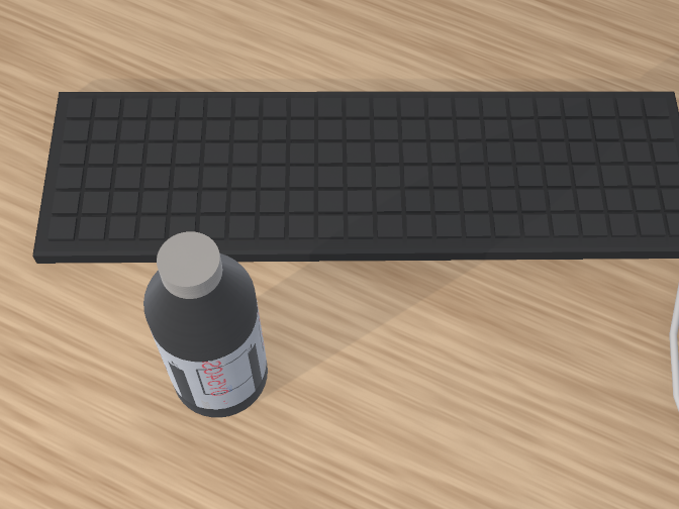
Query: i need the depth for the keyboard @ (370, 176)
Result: roughly 64.3 cm
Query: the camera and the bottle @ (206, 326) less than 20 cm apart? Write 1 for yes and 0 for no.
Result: 0
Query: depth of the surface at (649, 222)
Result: roughly 62.7 cm
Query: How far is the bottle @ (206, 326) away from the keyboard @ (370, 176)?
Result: roughly 20.1 cm
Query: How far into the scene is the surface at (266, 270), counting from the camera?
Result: roughly 62.9 cm
